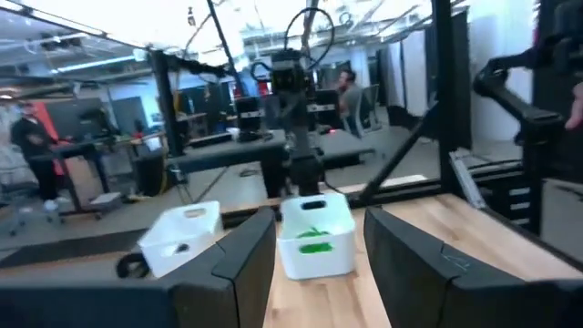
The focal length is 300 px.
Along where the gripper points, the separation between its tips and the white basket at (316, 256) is 31.9 cm.
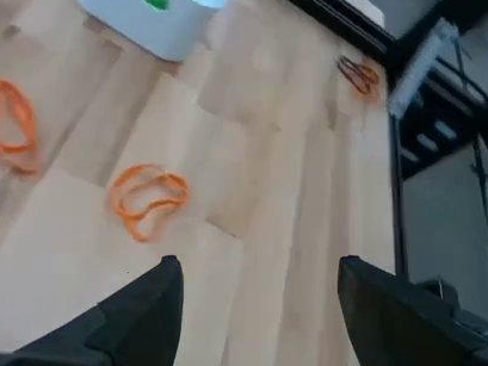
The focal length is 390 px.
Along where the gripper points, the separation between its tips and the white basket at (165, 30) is 31.0 cm.
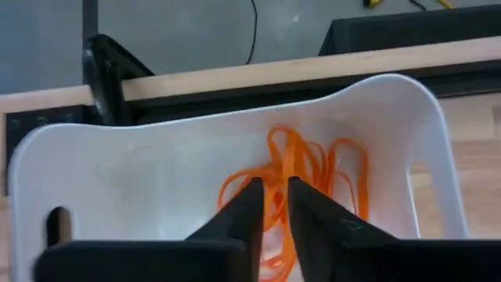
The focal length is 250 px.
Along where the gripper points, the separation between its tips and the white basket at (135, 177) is 7.4 cm.
